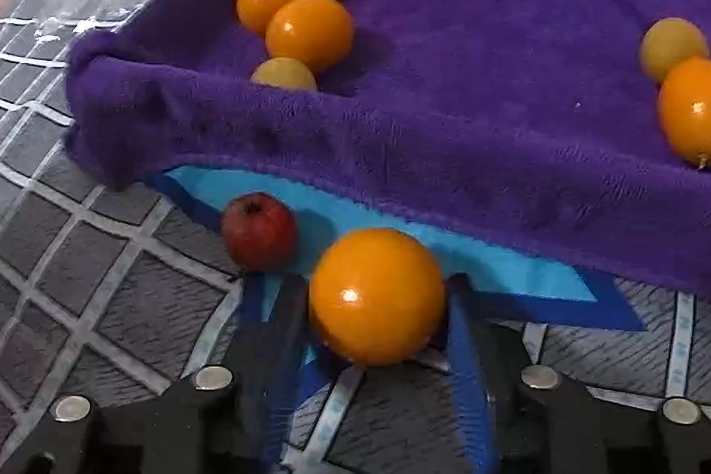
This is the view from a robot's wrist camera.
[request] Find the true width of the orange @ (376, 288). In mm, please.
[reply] 32mm.
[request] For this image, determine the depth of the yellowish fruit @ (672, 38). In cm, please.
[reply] 14cm.
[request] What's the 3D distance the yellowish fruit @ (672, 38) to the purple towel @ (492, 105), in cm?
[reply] 7cm.
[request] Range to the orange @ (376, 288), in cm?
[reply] 10cm.
